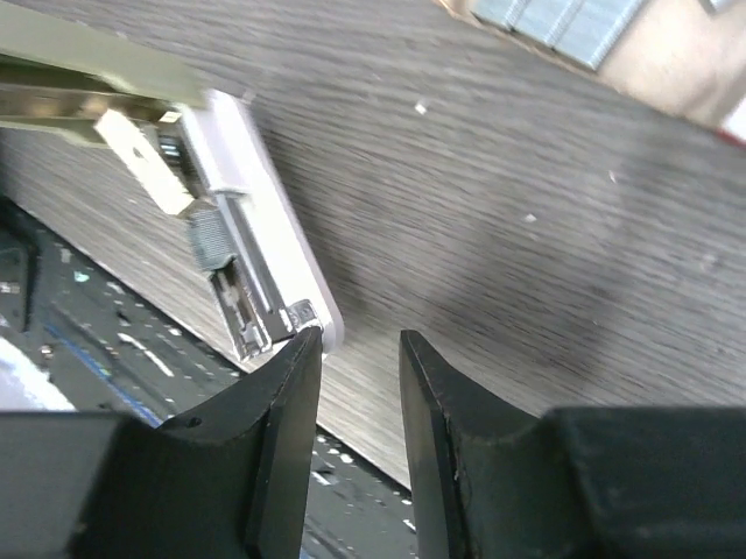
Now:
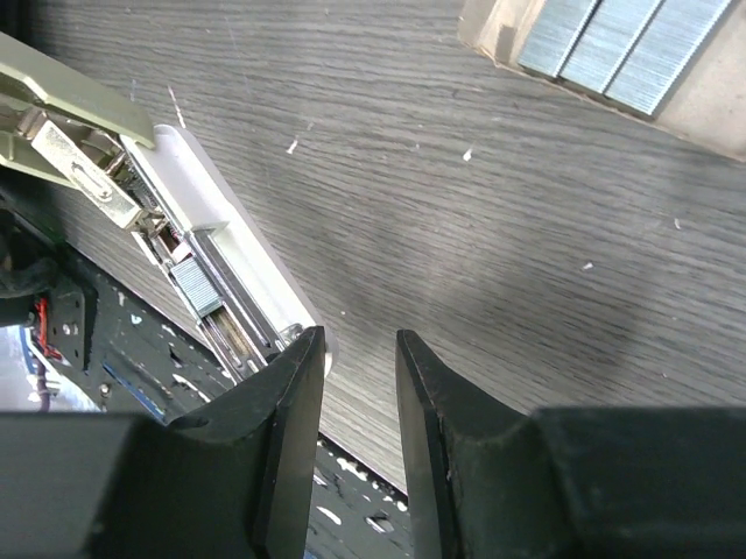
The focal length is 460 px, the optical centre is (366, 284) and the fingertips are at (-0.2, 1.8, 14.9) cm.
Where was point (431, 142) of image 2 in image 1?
[388, 94]
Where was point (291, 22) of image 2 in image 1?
out of view
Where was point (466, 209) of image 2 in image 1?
[418, 161]
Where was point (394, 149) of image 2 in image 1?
[351, 101]
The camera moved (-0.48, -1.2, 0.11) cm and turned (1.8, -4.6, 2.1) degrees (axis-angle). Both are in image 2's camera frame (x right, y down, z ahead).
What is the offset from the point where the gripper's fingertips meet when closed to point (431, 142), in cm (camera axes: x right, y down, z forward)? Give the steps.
Match in image 1: (388, 94)
Lens distortion: small
With the camera's turn undone = (388, 94) rotated by (-1.8, 4.6, -2.1) degrees = (418, 108)
Disparity in y = 108 − 142 = -34 px
Pixels from centre = 108 − 284 = -176 px
Depth = (focal length × move down − pixels from centre × move ahead) / disparity = (460 × (-1.2) − (-176) × 0.11) / (-34) = (-552 − (-19.36)) / (-34) = -532.64 / (-34) = 15.7 cm
Right of the camera = (x − centre x) × depth / focal length = (431 − 366) × 15.7 / 460 = 2.2 cm
Down from the camera = (y − centre y) × depth / focal length = (142 − 284) × 15.7 / 460 = -4.8 cm
Offset = (right, down, depth) − fingertips = (2.2, -4.8, 15.7) − (-0.2, 1.8, 14.9) = (2.4, -6.6, 0.8) cm
Between the fingers? no
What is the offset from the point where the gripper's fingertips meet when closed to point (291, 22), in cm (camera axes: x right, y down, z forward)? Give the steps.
Match in image 1: out of view, so can't triangulate
Depth ≈ 18.1 cm
Right of the camera ≈ -3.0 cm
Down from the camera ≈ -10.5 cm
Offset = (right, down, depth) − fingertips = (-3.0, -10.5, 18.1) − (-0.2, 1.8, 14.9) = (-2.8, -12.3, 3.2) cm
Between the fingers? no
